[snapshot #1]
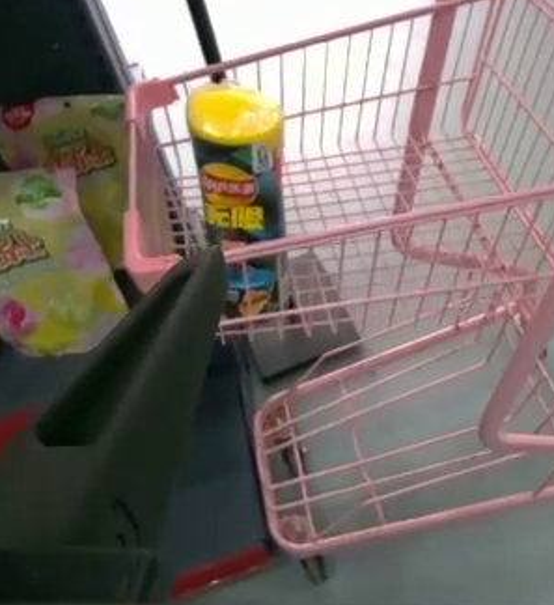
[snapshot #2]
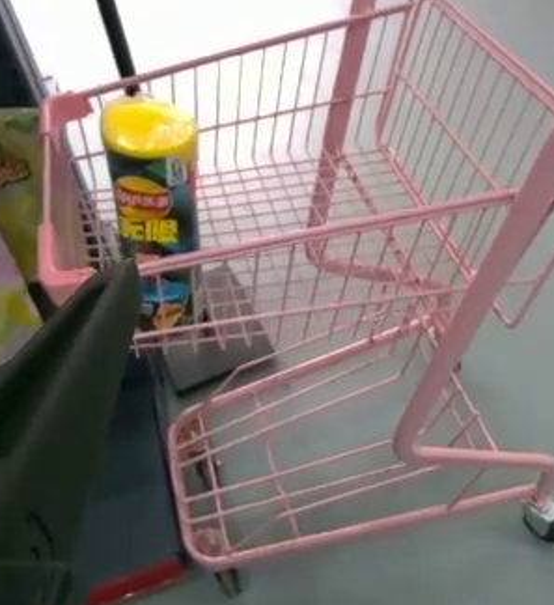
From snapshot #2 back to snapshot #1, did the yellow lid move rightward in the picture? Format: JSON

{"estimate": "yes"}

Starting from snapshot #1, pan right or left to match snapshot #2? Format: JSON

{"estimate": "right"}

